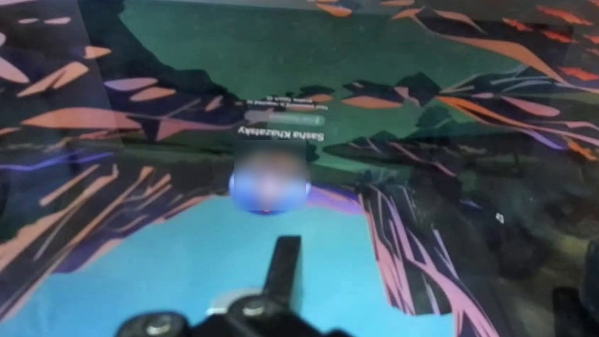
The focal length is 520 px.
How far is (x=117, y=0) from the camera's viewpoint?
259mm

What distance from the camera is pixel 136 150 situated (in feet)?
0.636

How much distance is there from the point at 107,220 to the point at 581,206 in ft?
0.514

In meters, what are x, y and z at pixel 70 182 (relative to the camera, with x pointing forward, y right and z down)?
(0.185, -0.078, 0.005)

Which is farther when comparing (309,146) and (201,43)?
(201,43)

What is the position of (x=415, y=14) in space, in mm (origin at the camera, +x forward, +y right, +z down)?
(245, 55, -72)

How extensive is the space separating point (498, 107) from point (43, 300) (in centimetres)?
17.1

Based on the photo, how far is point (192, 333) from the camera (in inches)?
4.45

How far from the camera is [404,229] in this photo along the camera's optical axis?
0.166 m

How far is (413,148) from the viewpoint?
0.189m

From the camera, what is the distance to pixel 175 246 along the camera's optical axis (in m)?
0.166

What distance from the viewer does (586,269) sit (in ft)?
0.493

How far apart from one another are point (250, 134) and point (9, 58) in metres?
0.113

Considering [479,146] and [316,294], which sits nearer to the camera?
[316,294]

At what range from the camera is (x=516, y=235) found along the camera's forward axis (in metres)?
0.162

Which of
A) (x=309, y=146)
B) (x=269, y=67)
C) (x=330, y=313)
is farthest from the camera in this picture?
(x=269, y=67)

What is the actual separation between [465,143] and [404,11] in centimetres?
8.7
